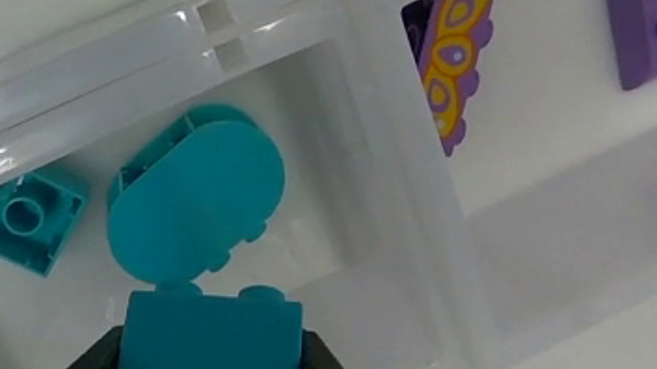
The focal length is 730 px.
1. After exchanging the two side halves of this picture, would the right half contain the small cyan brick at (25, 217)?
Yes.
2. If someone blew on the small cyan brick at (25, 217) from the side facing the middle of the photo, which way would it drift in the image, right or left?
Left.
